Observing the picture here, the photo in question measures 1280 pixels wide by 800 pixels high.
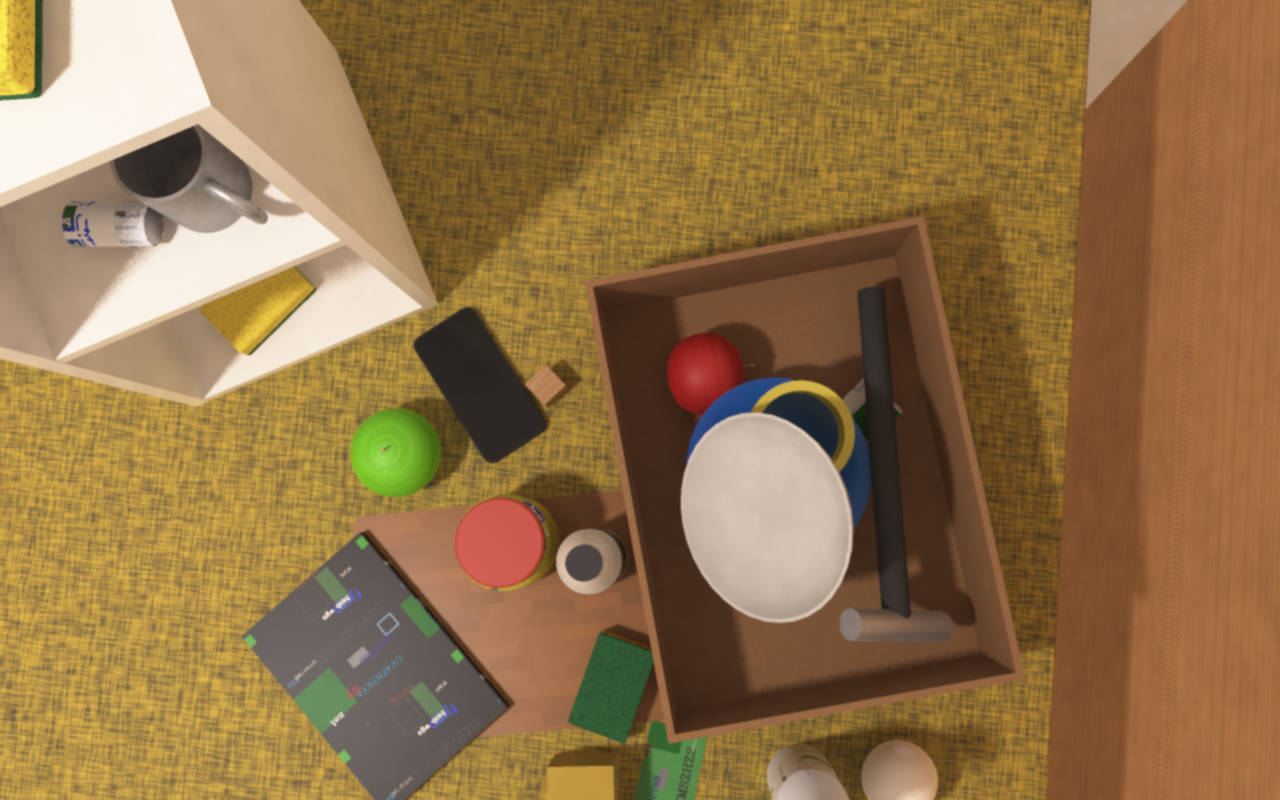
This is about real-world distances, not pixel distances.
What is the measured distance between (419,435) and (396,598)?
0.532 ft

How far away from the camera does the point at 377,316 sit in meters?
1.12

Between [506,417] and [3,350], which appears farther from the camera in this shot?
[506,417]

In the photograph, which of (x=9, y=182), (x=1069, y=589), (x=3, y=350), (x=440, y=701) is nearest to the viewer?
(x=9, y=182)

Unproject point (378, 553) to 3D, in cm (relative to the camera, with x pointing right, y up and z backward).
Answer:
(-24.9, -14.6, -109.2)

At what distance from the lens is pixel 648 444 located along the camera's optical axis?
1.10 metres

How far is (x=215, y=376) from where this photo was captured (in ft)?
3.67

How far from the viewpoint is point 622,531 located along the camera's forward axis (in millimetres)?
1096

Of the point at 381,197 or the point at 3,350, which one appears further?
the point at 381,197

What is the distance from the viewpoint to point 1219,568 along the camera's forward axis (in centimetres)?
104.9

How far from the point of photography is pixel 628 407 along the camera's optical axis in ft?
3.63

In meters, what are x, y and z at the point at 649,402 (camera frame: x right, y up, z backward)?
(0.009, -0.002, -1.106)

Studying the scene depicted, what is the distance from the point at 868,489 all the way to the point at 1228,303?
0.39 metres

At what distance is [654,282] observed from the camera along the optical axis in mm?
1030

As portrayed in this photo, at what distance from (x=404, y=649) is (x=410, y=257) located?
369 mm

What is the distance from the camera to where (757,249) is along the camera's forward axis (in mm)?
998

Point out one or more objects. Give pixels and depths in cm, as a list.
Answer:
- book (375, 671): 107.9 cm
- phone (480, 385): 111.0 cm

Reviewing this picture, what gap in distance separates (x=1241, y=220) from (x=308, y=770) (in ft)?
3.33
